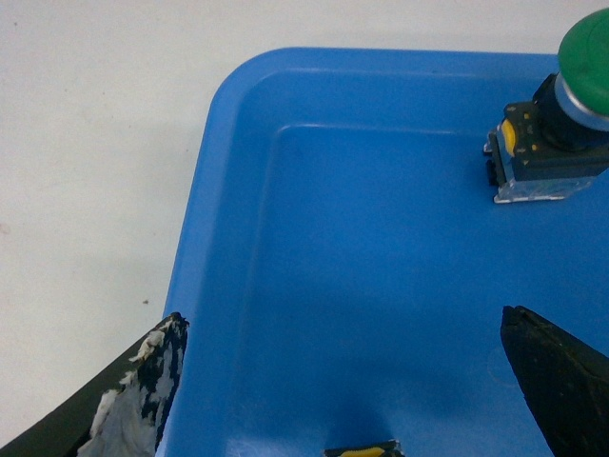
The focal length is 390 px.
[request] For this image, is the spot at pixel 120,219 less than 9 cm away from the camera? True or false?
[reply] false
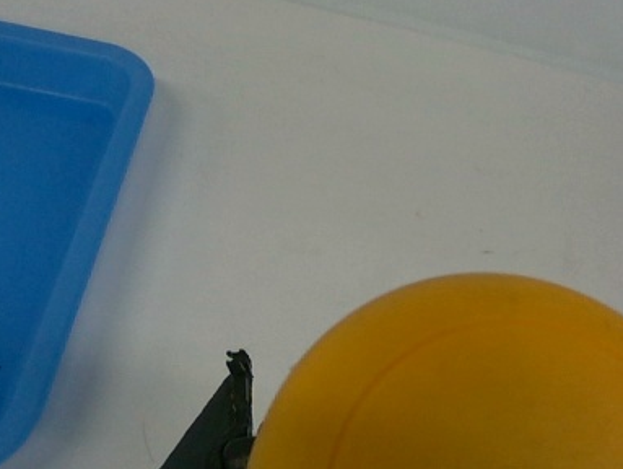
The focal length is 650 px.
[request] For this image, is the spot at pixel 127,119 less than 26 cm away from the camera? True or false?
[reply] false
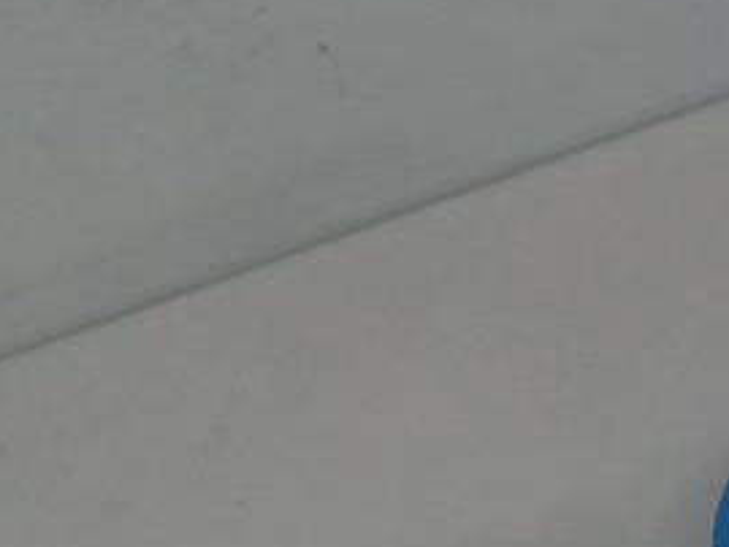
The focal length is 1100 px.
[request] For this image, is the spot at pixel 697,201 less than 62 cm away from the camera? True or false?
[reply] true
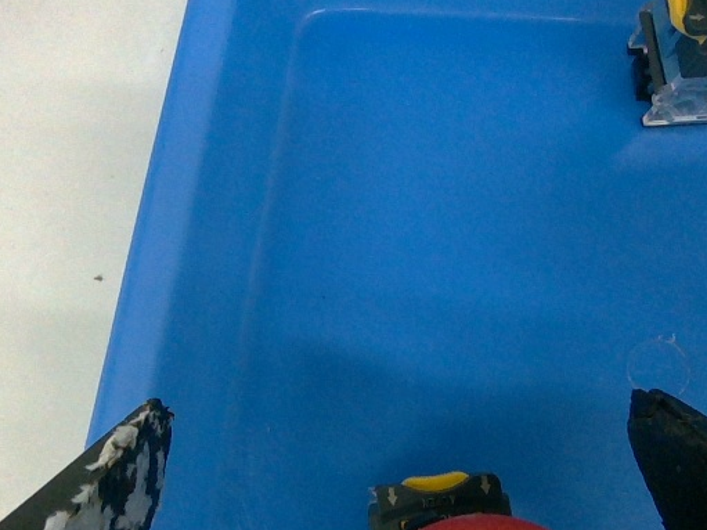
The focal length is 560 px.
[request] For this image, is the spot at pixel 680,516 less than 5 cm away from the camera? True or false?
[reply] false
